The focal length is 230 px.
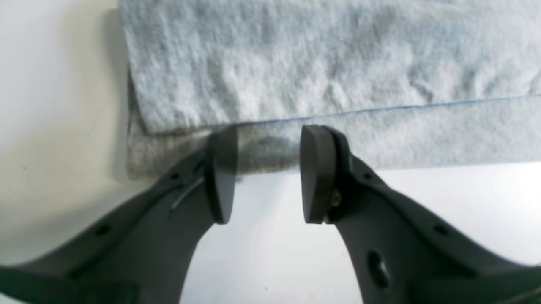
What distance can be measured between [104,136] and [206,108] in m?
0.060

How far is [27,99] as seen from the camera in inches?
4.74

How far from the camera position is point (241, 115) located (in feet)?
0.398

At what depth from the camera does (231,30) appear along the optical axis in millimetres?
116

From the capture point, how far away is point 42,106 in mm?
121

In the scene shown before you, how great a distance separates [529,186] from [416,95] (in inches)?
4.22

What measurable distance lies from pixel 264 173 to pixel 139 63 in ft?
0.270

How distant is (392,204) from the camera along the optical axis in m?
0.068

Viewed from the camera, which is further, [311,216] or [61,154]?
[61,154]

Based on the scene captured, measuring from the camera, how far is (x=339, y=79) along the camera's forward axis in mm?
130

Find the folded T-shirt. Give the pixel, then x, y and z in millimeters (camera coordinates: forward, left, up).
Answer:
(321, 63), at (128, -26, 51)

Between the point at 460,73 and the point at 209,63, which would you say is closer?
the point at 209,63

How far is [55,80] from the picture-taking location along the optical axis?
4.80 inches

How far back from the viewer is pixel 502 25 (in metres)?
0.151

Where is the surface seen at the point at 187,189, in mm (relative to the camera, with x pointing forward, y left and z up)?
(77, 29, -12)

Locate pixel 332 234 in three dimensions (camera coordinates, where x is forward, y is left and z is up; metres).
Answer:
(0.137, -0.034, -0.048)

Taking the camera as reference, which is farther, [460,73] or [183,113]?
[460,73]
